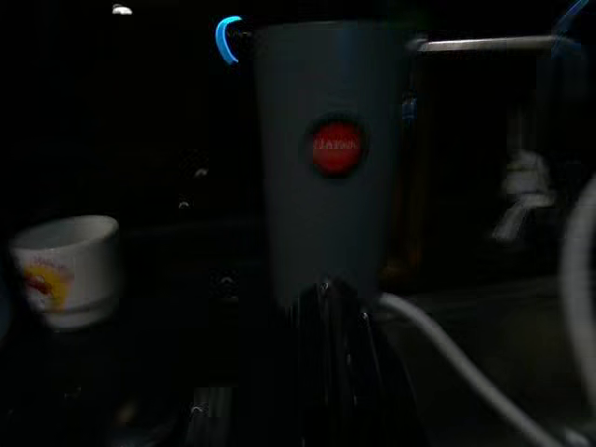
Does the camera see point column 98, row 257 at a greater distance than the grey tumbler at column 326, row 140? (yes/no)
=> Yes.
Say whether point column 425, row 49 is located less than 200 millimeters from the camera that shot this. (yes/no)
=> No.
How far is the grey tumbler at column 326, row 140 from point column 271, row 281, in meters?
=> Measured in 3D, the distance from the grey tumbler at column 326, row 140 to point column 271, row 281 is 0.190 meters.
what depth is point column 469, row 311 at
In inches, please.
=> The distance between the lens and point column 469, row 311 is 15.9 inches.
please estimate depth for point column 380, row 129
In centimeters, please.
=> Point column 380, row 129 sits 28.3 centimeters from the camera.
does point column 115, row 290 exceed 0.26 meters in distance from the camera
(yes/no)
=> Yes.
